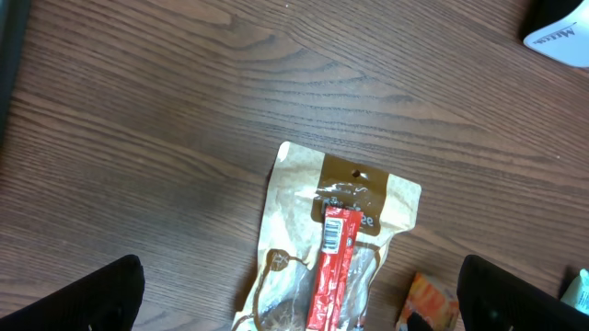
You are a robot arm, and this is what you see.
Lateral offset, tool tip to the small barcode?
[a] left 3.3 cm
[b] right 3.3 cm
[b] right 3.3 cm
What is the forward (approach-axis) distance from the jaw tips to the small barcode?
[a] 8.2 cm
[b] 14.1 cm
[b] 14.1 cm
